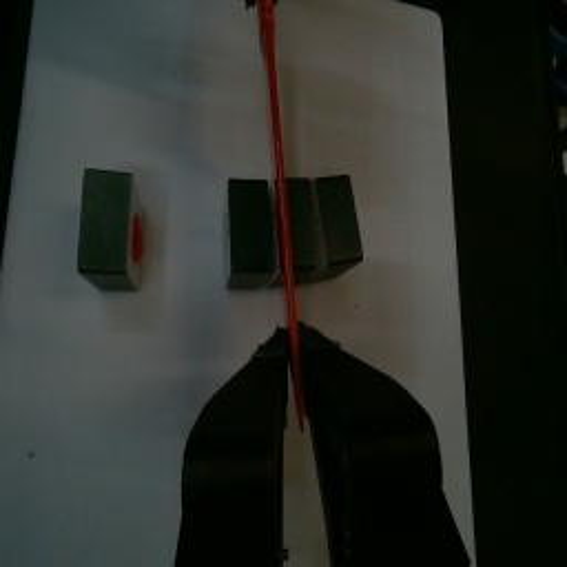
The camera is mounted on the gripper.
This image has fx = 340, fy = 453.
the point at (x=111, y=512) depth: 16 centimetres
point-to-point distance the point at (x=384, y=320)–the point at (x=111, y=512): 16 centimetres
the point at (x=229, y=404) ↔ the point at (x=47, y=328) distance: 13 centimetres
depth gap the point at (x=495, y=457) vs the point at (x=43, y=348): 3 centimetres
